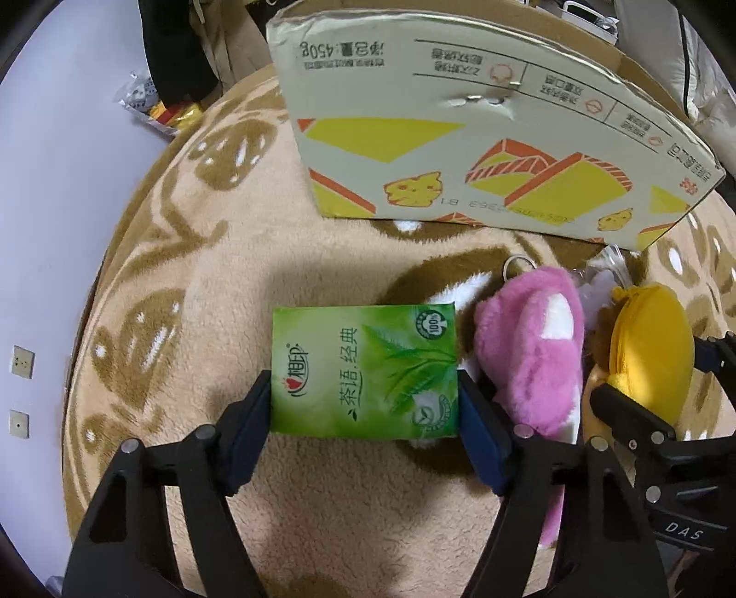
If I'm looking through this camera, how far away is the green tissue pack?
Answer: around 101 mm
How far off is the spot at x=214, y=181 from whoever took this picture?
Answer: around 200 mm
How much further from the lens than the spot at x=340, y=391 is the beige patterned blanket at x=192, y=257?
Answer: around 77 mm
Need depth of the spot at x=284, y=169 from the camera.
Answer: around 185 mm
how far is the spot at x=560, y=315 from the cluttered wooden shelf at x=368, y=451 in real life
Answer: not in frame
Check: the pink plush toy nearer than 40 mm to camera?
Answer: no
